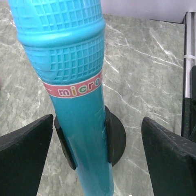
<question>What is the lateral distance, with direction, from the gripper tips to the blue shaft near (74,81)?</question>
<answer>Left: 0.9 cm</answer>
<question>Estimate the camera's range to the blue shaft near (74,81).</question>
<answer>9.2 cm</answer>
